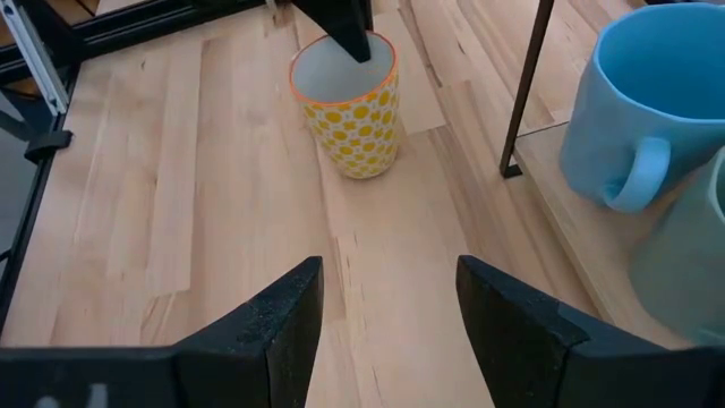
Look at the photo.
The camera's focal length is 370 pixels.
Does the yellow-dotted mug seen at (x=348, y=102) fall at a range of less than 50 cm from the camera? Yes
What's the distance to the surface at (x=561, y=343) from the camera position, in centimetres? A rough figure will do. The camera is 6 cm from the surface at (x=561, y=343).
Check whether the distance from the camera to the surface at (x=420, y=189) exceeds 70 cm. No
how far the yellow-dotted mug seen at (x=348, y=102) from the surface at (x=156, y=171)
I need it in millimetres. Around 268 mm.
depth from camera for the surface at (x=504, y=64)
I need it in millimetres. That's 395 mm.
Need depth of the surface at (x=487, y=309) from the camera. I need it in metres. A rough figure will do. 0.09 m or so.
